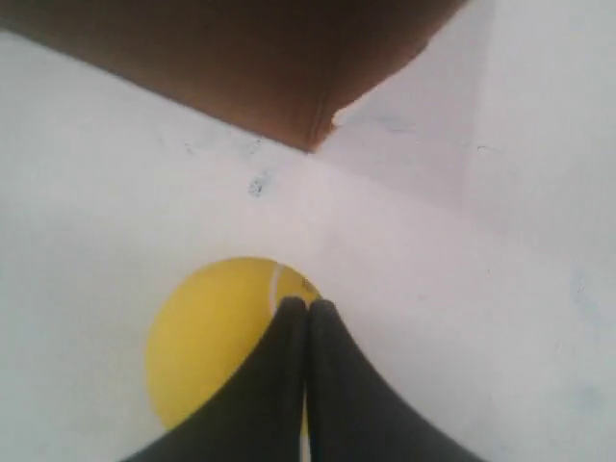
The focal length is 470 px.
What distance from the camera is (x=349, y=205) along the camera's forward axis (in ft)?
0.685

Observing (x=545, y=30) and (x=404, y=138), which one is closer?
(x=404, y=138)

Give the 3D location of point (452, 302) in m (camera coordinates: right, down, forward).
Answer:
(0.066, 0.041, 0.214)

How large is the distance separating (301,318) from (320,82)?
0.139 m

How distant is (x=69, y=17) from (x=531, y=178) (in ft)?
0.744

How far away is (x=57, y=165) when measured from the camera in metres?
0.172

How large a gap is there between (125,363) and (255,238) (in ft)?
0.210

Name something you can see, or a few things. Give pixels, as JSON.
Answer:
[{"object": "yellow tennis ball", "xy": [213, 336]}]

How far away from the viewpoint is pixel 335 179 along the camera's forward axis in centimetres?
21.0

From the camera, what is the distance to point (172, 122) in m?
0.191

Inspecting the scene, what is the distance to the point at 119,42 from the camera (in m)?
0.189

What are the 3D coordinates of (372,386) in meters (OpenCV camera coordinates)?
(0.011, 0.029, 0.080)

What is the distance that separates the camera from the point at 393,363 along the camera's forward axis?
196 mm

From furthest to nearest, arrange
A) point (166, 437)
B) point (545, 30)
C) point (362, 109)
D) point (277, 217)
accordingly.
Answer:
point (545, 30), point (362, 109), point (277, 217), point (166, 437)

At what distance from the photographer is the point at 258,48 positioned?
20.9 centimetres

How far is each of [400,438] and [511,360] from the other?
17.6 cm

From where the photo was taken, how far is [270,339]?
0.095m

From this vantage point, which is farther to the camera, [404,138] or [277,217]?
[404,138]
